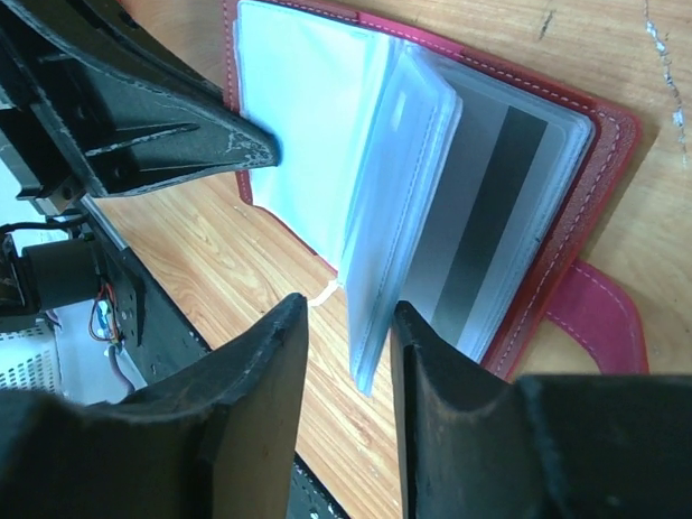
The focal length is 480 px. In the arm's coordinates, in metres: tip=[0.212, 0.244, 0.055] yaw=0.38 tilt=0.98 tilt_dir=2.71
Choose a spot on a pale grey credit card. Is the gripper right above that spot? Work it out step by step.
Pale grey credit card: pixel (521, 138)
Where the gripper would land: (367, 298)
Gap right in the image ≈ 0.038 m
Gap up in the image ≈ 0.050 m
Image right, in the arm's axes = (cos(yaw), sin(yaw)) = (cos(0.38), sin(0.38)) = (0.929, 0.371)
Image up, in the arm's axes = (-sin(yaw), cos(yaw)) = (-0.371, 0.929)
Move = gap right × image right + gap up × image up = 0.038 × (0.929, 0.371) + 0.050 × (-0.371, 0.929) = (0.017, 0.061) m
New position = tip + move = (0.212, 0.244) + (0.017, 0.061) = (0.229, 0.305) m
Length of the move = √(0.017² + 0.061²) = 0.063 m
Lined up (within 0.02 m)? 0.063 ≥ 0.02, so no
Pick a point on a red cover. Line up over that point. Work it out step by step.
Red cover: pixel (600, 323)
Where the gripper would land: (367, 298)
Gap right in the image ≈ 0.061 m
Gap up in the image ≈ 0.000 m
Image right, in the arm's axes = (cos(yaw), sin(yaw)) = (cos(0.38), sin(0.38)) = (0.929, 0.371)
Image up, in the arm's axes = (-sin(yaw), cos(yaw)) = (-0.371, 0.929)
Move = gap right × image right + gap up × image up = 0.061 × (0.929, 0.371) + 0.000 × (-0.371, 0.929) = (0.057, 0.023) m
New position = tip + move = (0.212, 0.244) + (0.057, 0.023) = (0.269, 0.267) m
Length of the move = √(0.057² + 0.023²) = 0.061 m
Lined up before the move (within 0.02 m)? 0.061 ≥ 0.02, so no
